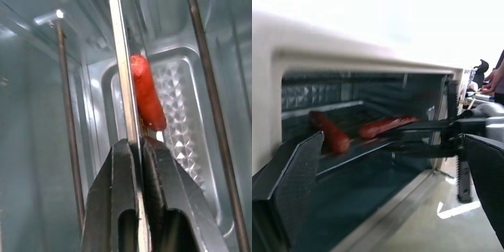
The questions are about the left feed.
The estimated depth of the spot at pixel x=123, y=50 from the camera is 0.091 m.
The Euclidean distance from the spot at pixel x=183, y=131 to the spot at pixel x=165, y=147 measures 0.219 m.
Taking depth into account, the spot at pixel x=188, y=217 and the spot at pixel x=176, y=183 are 0.010 m apart.
The picture puts the spot at pixel x=188, y=217 at a depth of 0.057 m.
From the lens, the spot at pixel x=160, y=185 is about 0.063 m away.
Measured point to point, the spot at pixel x=123, y=50 and the spot at pixel x=160, y=185 are 0.060 m apart.
The spot at pixel x=165, y=147 appears at a camera distance of 0.079 m.
